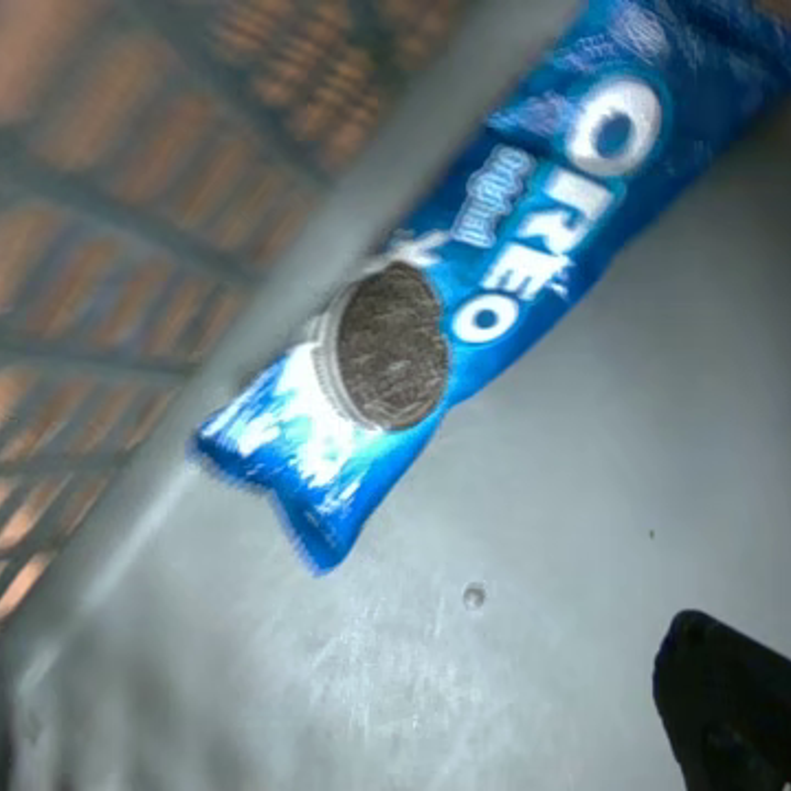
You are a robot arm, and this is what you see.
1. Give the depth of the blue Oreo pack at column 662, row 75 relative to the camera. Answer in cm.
19.5 cm or so.
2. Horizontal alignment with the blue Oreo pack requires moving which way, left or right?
I'd say right.
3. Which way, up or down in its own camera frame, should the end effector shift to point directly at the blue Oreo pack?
Move the hand up.
